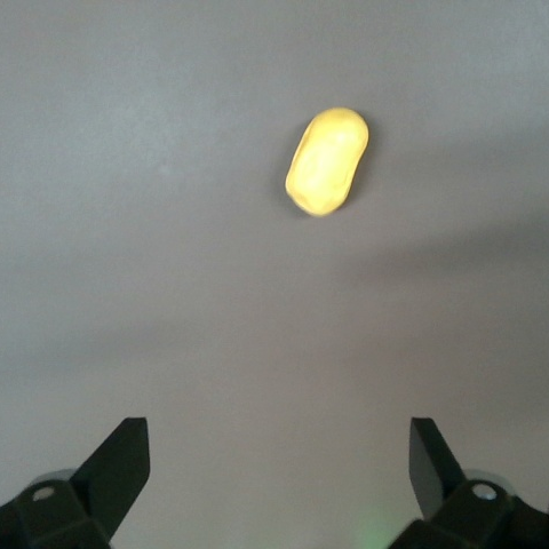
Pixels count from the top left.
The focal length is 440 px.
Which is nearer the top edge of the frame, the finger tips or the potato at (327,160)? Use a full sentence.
The potato at (327,160) is closer to the top edge than the finger tips.
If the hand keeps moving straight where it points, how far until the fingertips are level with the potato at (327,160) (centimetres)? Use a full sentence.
Looking down the gripper's axis, the fingertips are behind the potato at (327,160) by 22.8 centimetres.
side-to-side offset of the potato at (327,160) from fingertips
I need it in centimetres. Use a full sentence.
For the fingers to line up with the potato at (327,160), the hand should shift 2.7 centimetres to the right.
